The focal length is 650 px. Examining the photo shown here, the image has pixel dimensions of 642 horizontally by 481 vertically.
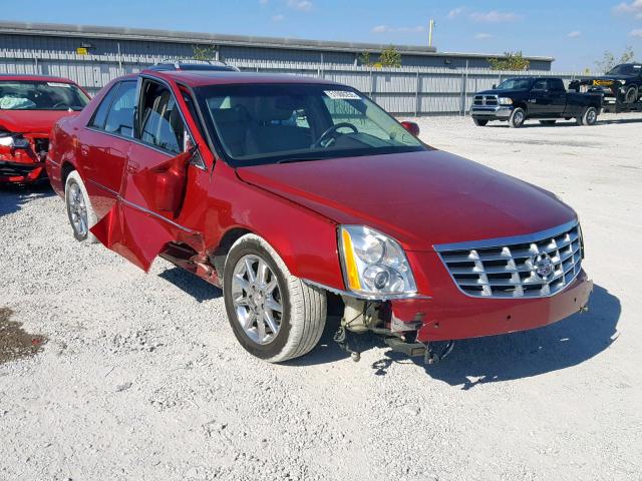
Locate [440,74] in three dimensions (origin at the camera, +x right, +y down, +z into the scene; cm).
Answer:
(571, -791, 3078)

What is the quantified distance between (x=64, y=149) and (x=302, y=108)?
9.85 ft

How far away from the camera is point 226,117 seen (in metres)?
4.39

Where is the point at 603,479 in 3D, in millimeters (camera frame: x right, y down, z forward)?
(1231, 1043, 2814)

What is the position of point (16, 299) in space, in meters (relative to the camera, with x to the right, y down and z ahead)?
(-2.32, 0.45, 4.91)

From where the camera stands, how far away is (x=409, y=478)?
2.81m

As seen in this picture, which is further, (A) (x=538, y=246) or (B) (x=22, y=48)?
(B) (x=22, y=48)

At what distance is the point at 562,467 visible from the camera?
9.51 feet

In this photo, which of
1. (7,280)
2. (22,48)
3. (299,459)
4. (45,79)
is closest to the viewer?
(299,459)

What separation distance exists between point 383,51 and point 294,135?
1302 inches

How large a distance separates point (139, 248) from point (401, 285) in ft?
7.60

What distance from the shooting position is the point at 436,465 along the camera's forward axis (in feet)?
9.54

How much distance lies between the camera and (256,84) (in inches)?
186

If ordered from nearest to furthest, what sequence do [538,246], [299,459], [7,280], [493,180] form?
[299,459] < [538,246] < [493,180] < [7,280]

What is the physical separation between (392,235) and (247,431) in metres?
1.20

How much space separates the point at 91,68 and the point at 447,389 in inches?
896

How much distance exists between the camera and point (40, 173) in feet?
28.9

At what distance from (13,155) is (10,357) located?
547 centimetres

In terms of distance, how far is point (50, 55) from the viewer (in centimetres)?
2244

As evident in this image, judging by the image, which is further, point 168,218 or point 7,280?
point 7,280

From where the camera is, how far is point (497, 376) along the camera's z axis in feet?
12.4

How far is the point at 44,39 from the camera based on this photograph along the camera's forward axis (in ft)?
86.9

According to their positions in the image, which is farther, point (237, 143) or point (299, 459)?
point (237, 143)
